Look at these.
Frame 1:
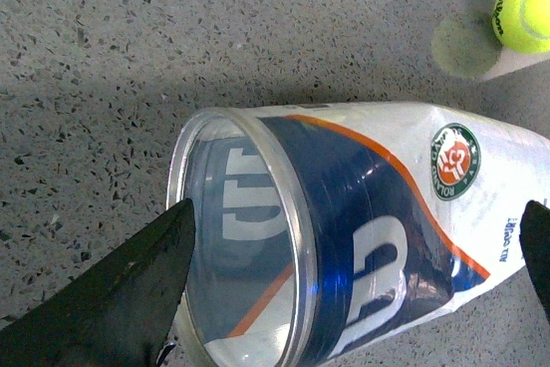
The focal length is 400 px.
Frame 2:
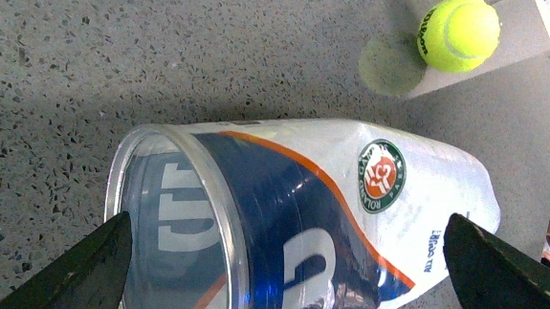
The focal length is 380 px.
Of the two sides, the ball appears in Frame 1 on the right.
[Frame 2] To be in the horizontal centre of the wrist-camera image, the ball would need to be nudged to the left.
